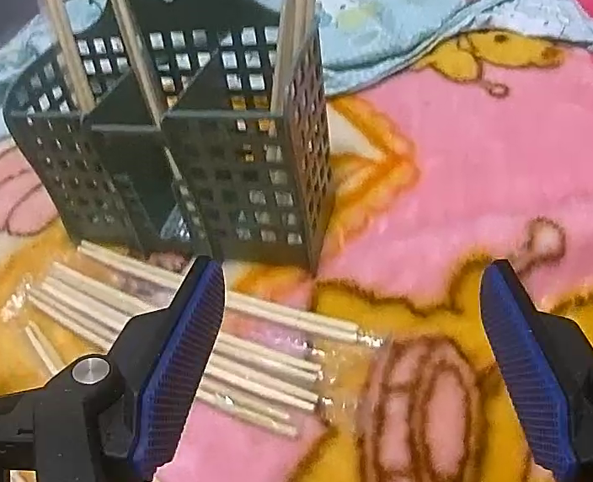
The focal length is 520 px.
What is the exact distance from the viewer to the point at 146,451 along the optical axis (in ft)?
0.233

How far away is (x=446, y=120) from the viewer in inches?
14.20

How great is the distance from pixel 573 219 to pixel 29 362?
1.072 ft

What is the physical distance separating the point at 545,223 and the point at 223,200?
0.177 meters

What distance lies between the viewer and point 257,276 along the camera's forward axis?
296 mm

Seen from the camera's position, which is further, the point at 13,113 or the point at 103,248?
the point at 103,248

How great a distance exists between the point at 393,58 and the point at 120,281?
0.288 metres

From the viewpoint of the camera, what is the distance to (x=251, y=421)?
237 mm

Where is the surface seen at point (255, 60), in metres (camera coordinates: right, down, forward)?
(-0.025, -0.102, 0.281)

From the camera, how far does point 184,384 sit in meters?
0.095

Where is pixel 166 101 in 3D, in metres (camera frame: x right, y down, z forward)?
(-0.077, -0.079, 0.289)

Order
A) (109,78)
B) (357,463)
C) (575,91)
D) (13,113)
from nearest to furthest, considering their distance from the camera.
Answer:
(357,463)
(13,113)
(109,78)
(575,91)

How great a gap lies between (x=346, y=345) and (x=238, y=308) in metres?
0.062

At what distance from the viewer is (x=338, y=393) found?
240mm

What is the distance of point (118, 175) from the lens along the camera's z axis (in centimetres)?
27.5

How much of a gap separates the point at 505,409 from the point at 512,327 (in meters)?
0.147

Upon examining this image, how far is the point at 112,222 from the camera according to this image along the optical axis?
0.312 m

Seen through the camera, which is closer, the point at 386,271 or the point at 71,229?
the point at 386,271

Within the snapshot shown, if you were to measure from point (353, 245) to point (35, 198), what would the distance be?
0.854 ft

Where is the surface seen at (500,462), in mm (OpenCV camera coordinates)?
(85, 101, 200)

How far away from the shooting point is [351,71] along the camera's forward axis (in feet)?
1.376

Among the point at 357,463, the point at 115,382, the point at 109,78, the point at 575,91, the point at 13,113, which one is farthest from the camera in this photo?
the point at 575,91

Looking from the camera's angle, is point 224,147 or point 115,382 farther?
point 224,147
